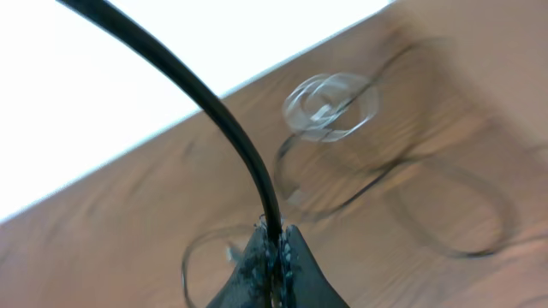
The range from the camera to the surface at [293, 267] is 7 cm.
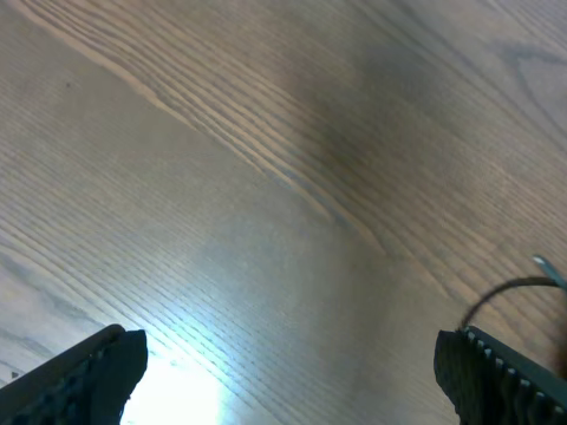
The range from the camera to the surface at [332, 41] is 38 cm.
